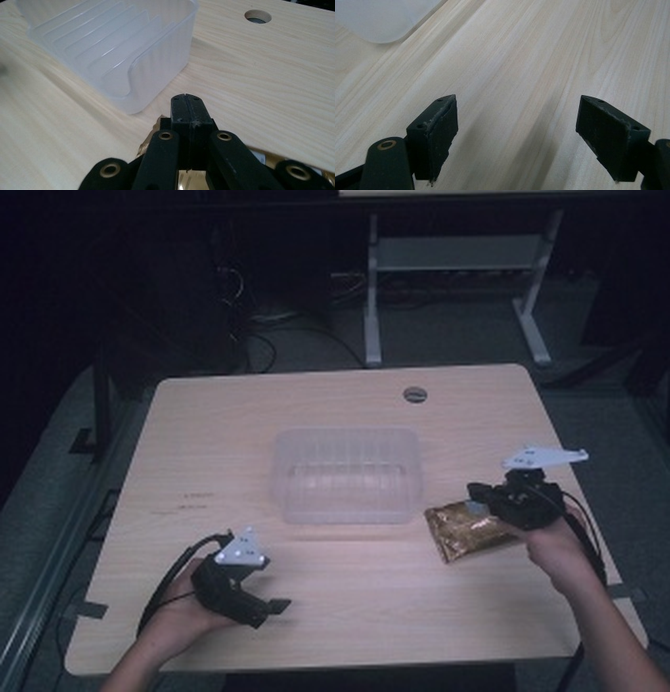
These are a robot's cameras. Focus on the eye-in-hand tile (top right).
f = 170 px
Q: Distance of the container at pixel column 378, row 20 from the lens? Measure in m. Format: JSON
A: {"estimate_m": 0.150}
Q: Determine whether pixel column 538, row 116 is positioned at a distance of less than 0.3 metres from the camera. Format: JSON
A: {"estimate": true}
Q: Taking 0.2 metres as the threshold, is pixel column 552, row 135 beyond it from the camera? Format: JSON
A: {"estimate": false}
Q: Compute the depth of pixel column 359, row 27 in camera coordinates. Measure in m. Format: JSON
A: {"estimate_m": 0.147}
